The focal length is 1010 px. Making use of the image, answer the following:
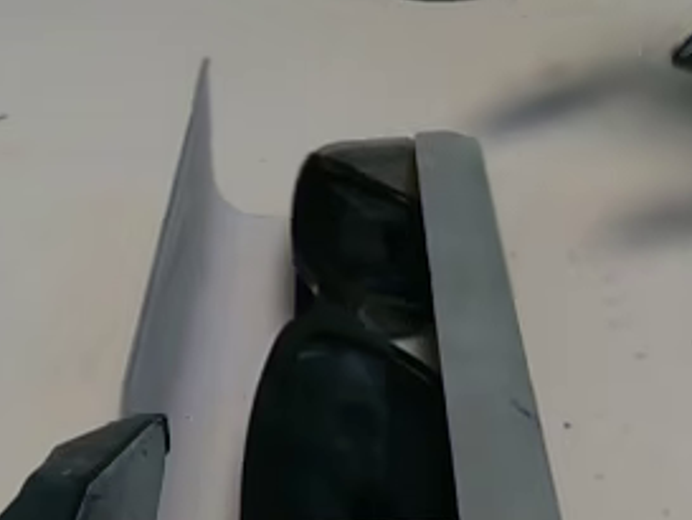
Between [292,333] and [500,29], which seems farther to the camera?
[500,29]

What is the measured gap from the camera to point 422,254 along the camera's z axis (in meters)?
0.258

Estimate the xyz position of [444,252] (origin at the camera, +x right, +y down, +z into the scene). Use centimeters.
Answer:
(2.4, -0.1, 24.4)

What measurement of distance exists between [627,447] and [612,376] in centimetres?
2.4

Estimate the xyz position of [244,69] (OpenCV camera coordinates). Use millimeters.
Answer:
(-40, -74, 401)

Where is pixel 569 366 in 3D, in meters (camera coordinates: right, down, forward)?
(0.056, 0.027, 0.246)

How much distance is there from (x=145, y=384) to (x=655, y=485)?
4.42 inches

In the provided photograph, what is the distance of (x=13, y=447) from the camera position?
0.239m

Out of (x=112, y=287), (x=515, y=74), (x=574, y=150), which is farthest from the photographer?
(x=515, y=74)

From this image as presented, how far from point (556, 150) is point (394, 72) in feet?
0.276

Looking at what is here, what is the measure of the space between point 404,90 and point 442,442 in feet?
0.653

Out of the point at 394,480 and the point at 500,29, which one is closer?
the point at 394,480

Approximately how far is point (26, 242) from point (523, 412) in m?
0.179

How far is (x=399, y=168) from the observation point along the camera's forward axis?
28.7 cm

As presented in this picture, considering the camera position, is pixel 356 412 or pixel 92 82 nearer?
pixel 356 412

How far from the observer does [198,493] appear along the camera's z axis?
0.718 feet

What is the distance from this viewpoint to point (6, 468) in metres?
0.233

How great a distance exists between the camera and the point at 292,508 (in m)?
0.189

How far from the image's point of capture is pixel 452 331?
0.220 m

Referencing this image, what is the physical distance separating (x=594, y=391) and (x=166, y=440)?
0.143 metres

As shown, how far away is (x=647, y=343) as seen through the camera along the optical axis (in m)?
0.251

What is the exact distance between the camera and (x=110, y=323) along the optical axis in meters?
0.276

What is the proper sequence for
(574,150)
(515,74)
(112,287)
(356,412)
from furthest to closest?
(515,74), (574,150), (112,287), (356,412)
